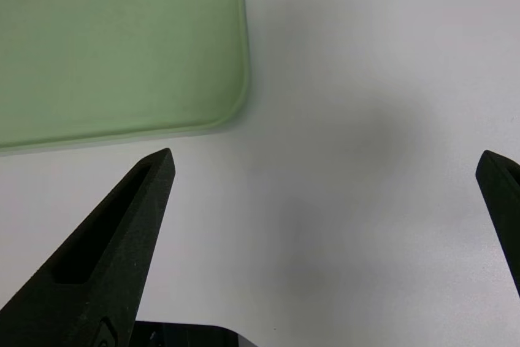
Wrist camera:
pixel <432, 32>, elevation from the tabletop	0.000 m
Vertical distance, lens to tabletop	0.255 m
